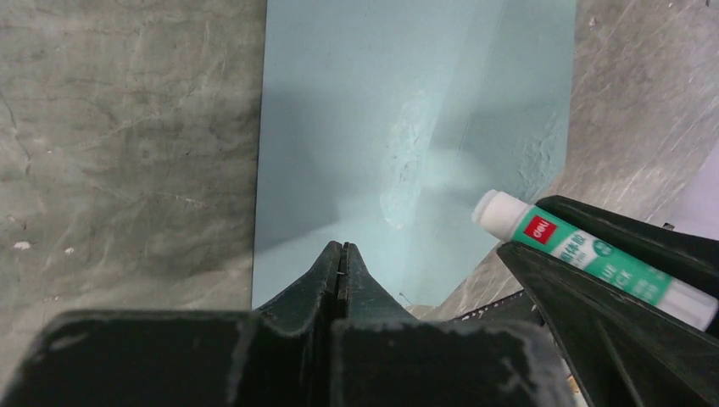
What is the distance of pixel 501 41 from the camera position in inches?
6.83

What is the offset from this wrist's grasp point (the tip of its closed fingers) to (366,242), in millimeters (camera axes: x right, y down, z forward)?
(10, 1, 41)

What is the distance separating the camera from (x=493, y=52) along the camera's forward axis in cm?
17.4

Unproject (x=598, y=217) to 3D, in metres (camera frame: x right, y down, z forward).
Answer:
(0.086, 0.004, 0.129)

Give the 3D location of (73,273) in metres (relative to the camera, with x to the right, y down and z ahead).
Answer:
(-0.094, 0.022, 0.119)

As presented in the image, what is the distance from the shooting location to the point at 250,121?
0.13 m

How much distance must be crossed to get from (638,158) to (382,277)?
0.33 m

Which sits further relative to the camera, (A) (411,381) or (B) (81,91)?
(B) (81,91)

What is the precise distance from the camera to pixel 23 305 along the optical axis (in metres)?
0.12

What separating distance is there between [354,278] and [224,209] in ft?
0.21

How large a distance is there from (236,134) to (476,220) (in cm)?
9.8

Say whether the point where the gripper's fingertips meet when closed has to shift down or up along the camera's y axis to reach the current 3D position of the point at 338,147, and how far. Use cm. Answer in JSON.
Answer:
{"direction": "up", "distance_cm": 4.2}

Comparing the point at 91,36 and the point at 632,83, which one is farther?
the point at 632,83

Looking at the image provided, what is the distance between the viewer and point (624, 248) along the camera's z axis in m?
0.13

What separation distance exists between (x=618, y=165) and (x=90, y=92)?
0.40 metres

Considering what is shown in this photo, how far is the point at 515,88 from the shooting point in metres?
0.19

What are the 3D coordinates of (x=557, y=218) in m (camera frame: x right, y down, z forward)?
(0.074, 0.005, 0.136)

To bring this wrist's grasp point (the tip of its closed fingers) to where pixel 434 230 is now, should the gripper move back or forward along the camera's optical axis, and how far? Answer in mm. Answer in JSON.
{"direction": "forward", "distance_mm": 65}

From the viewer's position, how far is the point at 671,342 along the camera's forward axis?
0.10m

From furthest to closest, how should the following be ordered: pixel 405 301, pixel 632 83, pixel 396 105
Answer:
pixel 632 83 → pixel 405 301 → pixel 396 105

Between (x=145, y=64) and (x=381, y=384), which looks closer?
(x=381, y=384)

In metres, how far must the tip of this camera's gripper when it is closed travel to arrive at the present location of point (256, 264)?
0.04

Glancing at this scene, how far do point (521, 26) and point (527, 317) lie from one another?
0.31 m

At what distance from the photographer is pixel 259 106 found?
127 millimetres

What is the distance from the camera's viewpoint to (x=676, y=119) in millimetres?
379

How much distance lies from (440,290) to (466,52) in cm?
15.9

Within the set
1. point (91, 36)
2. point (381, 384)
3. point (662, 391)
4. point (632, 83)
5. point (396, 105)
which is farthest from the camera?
point (632, 83)
